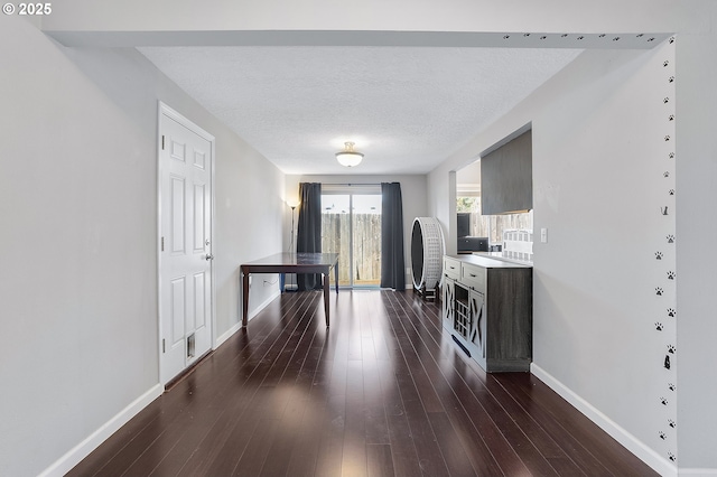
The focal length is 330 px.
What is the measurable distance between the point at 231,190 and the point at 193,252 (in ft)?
3.66

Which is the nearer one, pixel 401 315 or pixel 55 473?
pixel 55 473

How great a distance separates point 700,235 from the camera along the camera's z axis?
154 cm

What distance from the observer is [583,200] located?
2.17 meters

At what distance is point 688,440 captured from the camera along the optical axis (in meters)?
1.54

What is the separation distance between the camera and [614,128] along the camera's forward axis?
6.22 feet

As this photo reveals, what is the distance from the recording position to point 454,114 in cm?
332

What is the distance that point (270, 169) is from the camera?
216 inches

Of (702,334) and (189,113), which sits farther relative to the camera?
(189,113)

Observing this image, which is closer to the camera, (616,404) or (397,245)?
(616,404)

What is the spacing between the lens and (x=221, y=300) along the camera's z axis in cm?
351

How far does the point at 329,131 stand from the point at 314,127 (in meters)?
0.23

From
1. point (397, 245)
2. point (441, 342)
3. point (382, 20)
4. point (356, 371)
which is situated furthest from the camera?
point (397, 245)

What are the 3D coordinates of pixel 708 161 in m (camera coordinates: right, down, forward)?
(1.64, -0.36, 1.54)

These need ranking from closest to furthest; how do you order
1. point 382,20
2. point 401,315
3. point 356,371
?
point 382,20 < point 356,371 < point 401,315

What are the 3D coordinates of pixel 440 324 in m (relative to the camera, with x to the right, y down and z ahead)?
(1.05, 1.09, 4.20)

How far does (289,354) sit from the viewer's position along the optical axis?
313cm

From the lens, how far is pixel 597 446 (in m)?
1.79

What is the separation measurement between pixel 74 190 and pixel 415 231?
5.35 metres

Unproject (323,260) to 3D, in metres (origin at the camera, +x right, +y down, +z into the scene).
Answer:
(-0.49, 0.30, 4.57)

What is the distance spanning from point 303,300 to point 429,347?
285 cm

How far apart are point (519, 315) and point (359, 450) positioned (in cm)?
176

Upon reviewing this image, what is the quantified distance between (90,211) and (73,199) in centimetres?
12
